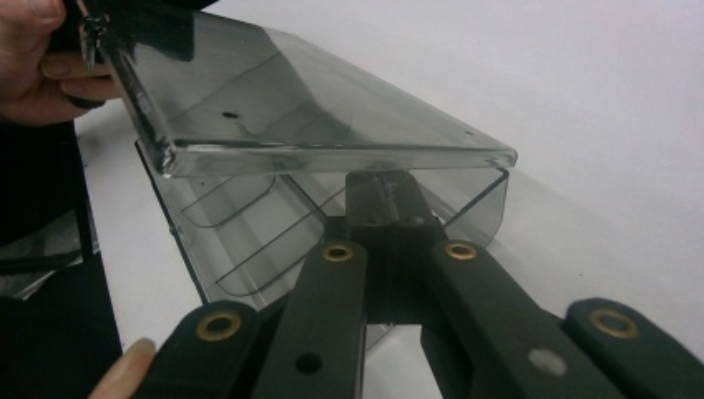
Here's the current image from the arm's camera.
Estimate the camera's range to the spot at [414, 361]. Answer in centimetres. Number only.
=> 14.6
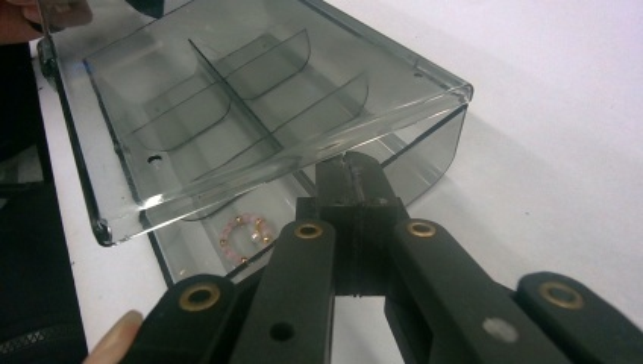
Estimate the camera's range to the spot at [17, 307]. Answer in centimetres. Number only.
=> 18.4
